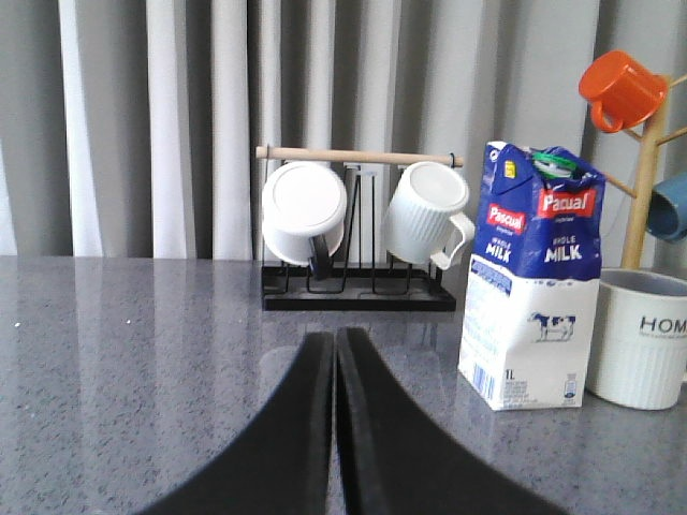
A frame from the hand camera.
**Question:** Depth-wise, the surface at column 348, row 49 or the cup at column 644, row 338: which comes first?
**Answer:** The cup at column 644, row 338

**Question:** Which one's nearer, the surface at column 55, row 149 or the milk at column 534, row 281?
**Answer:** The milk at column 534, row 281

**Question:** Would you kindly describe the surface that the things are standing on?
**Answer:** They are standing on a dark grey countertop with light speckles.

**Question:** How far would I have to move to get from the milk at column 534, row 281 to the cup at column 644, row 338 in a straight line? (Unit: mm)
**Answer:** 109 mm

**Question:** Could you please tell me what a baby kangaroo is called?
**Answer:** A joey

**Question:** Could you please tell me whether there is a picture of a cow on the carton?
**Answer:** Yes, there is a picture of a cow on the carton.

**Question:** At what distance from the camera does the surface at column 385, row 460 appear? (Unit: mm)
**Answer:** 67 mm

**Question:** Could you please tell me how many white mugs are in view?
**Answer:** Three white mugs

